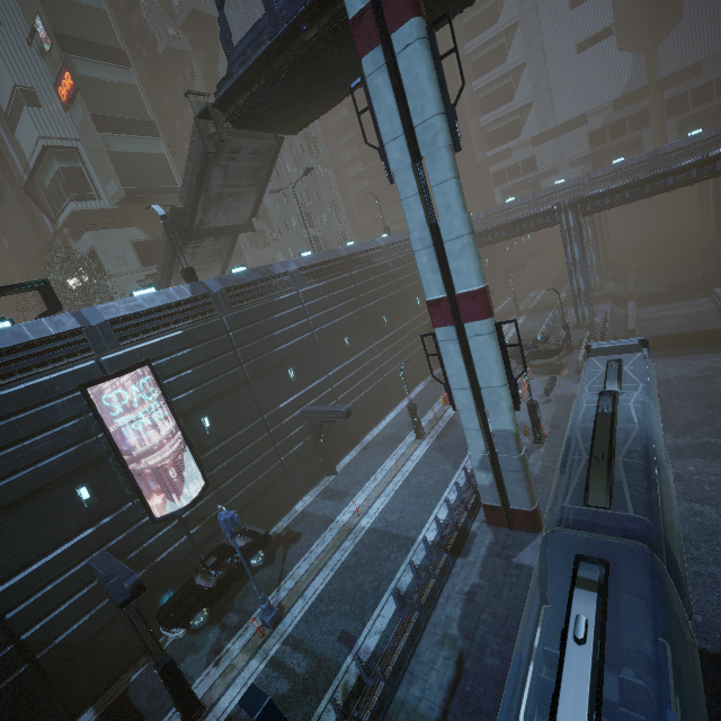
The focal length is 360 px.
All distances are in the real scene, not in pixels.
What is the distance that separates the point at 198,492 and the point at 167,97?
55.4 meters

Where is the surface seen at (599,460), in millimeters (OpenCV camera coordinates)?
(6475, 2696, 9750)

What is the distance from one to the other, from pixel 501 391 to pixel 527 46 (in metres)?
74.0

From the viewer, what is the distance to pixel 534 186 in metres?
66.2

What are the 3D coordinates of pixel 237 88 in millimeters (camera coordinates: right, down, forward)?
(-5397, -11904, 15773)

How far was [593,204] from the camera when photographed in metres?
30.7

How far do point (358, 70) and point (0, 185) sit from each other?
4679 centimetres

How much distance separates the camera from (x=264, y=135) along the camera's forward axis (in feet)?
68.0

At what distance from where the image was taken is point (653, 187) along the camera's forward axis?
2820 cm

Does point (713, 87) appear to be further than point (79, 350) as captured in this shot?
Yes

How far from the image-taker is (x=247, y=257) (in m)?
51.1

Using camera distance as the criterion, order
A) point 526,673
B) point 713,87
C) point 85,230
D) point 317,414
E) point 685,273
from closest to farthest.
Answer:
point 526,673 → point 317,414 → point 85,230 → point 685,273 → point 713,87

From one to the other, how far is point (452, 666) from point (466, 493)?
7.71 meters

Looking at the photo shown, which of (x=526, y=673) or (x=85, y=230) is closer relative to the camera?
(x=526, y=673)

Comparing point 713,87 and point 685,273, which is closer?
point 685,273

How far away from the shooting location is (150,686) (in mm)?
13547

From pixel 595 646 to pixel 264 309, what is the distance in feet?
64.7

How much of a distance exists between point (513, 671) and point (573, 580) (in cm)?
200

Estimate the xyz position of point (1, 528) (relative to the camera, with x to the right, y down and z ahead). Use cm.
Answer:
(-1223, 574, 1229)

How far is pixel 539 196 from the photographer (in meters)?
44.8

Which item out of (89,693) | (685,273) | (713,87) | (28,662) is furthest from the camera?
(713,87)

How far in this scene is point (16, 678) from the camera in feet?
39.6

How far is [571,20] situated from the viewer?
55562mm
